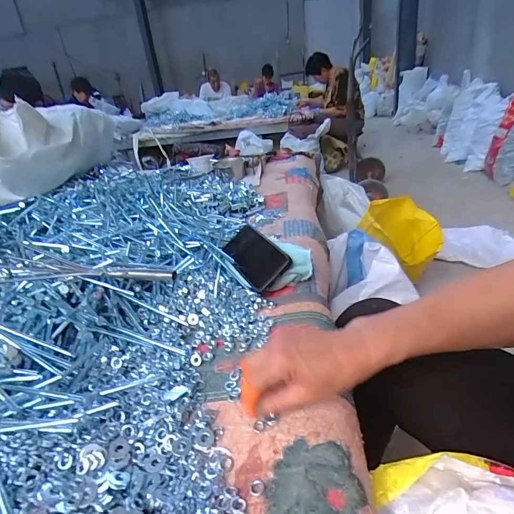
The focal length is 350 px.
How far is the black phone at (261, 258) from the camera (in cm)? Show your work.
Edges: (234, 236), (277, 279)
Physical span across the line of sight ≈ 10.5 cm
Span in the image = √((277 − 234)² + (279 − 236)²) = 61 px
Distance = focal length × physical span / span in the image = 350 × 10.5 / 61 = 60.2 cm
